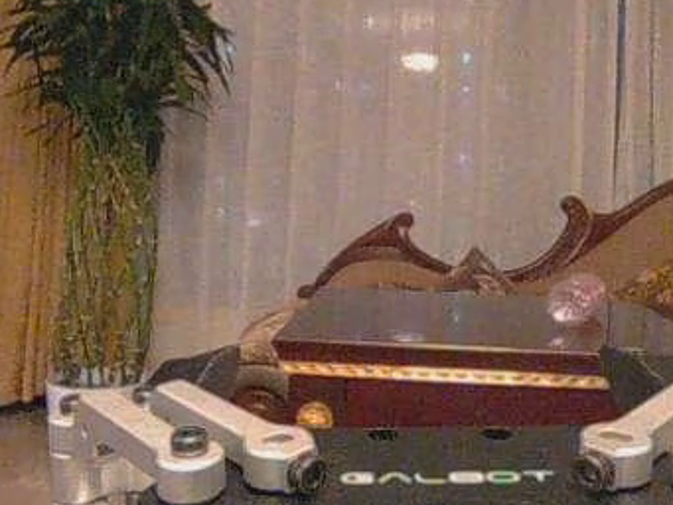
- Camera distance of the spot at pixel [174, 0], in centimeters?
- 232.7 centimeters.
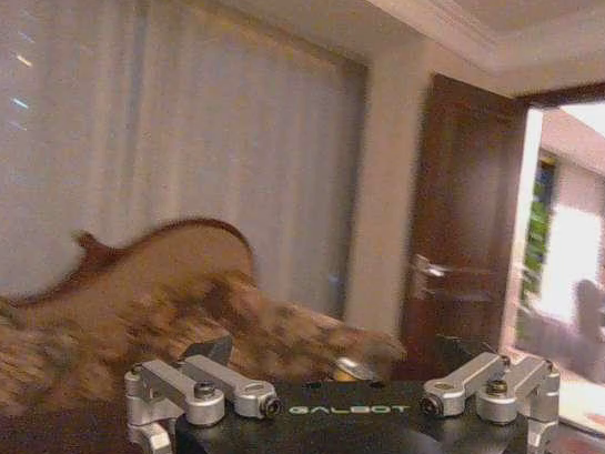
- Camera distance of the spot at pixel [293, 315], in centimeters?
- 188.5 centimeters.
